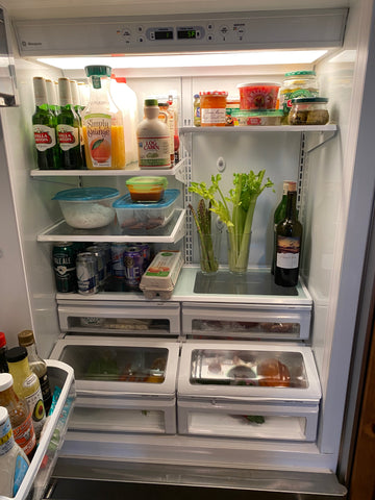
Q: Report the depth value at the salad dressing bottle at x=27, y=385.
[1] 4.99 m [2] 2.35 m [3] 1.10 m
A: [3]
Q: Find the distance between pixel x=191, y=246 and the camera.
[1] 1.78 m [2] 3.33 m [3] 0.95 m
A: [1]
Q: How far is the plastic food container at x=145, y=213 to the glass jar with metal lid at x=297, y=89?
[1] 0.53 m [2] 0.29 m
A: [1]
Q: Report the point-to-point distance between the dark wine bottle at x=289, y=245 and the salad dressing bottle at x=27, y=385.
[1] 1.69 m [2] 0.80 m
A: [2]
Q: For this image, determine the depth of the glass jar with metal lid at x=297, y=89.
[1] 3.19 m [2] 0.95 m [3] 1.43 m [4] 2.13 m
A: [3]
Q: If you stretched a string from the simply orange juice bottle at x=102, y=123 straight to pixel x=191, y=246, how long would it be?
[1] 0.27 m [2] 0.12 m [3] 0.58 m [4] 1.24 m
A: [3]
